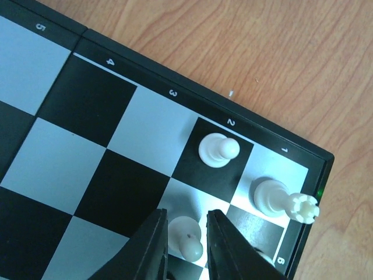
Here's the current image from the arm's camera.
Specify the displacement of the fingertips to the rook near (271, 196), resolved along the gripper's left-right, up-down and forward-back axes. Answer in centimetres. right 3.8, then up 0.5, then forward 1.2
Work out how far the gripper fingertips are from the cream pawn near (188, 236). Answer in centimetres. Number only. 0.6
